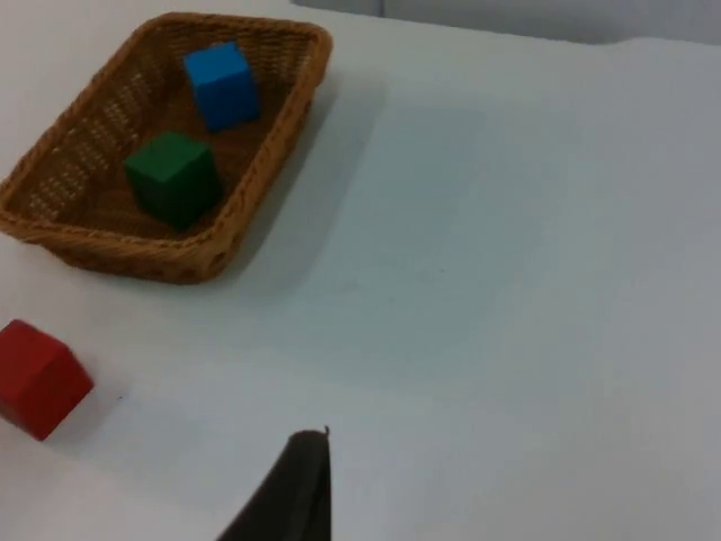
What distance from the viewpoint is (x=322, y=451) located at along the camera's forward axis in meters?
0.106

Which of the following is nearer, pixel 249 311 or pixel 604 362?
pixel 604 362

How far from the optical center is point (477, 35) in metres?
0.719

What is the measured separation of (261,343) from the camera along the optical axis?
48.6 cm

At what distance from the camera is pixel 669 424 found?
16.52 inches

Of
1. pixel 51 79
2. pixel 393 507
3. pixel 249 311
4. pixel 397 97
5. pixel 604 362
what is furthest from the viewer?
pixel 51 79

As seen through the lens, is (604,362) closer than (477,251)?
Yes

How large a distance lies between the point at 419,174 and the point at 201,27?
259mm

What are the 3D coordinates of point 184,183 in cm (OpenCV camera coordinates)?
(-13.4, -8.2, 52.7)

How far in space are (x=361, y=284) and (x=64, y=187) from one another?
259 mm

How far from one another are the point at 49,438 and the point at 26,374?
52mm

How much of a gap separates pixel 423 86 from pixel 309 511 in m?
0.630

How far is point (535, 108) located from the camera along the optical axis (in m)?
0.632

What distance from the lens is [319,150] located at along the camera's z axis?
620mm

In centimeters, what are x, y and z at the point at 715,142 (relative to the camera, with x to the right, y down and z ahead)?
(29.9, -12.4, 58.2)

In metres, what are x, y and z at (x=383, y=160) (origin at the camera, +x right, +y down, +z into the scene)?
(0.021, -0.114, 0.603)

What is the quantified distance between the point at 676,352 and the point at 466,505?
0.578ft

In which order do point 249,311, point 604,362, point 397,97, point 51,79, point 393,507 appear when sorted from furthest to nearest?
point 51,79 > point 397,97 > point 249,311 > point 604,362 > point 393,507

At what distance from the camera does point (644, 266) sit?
50.2cm

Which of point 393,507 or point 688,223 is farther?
point 688,223

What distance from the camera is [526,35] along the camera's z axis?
74.4 centimetres

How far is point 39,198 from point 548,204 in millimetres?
401

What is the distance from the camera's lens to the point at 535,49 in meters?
0.695
